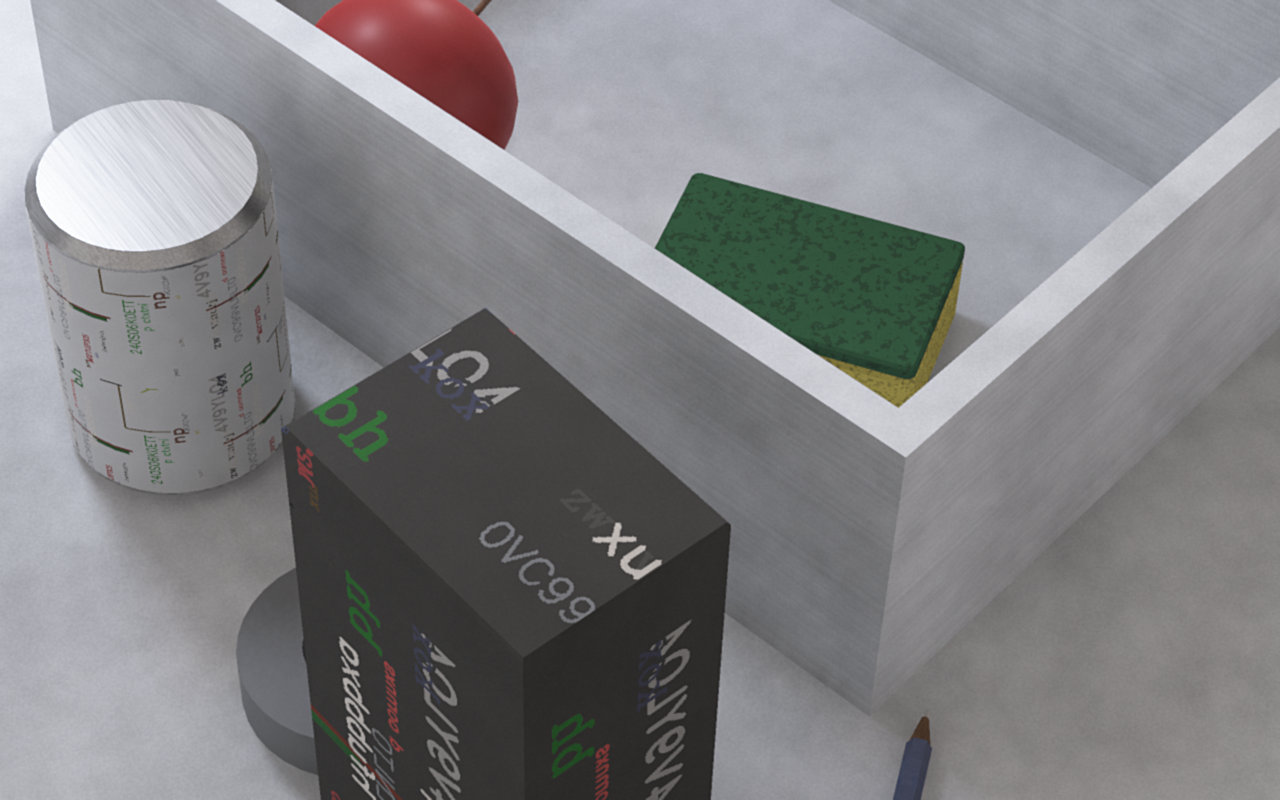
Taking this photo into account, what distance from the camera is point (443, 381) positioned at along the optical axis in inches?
27.67

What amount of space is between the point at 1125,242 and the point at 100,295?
0.30 m

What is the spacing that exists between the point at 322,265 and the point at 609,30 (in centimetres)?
18.2

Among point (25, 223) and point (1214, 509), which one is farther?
point (25, 223)

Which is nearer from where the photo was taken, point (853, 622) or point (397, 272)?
point (853, 622)

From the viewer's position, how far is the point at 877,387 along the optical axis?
36.08 inches

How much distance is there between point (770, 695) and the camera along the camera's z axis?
864 millimetres

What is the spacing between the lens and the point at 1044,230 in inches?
39.27

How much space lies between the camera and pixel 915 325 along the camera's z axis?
36.16 inches

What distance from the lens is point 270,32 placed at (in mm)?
881

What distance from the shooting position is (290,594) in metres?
0.86

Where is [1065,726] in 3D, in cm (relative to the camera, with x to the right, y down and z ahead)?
(12.9, 9.9, 85.8)

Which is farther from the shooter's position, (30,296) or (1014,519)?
(30,296)

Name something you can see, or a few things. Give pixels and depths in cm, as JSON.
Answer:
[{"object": "sponge", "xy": [824, 278], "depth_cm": 93.2}]

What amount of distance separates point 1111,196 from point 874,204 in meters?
0.09

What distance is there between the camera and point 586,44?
41.67 inches

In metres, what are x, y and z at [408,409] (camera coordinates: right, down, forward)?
(-0.057, 0.002, 0.696)

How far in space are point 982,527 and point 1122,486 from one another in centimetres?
9.4
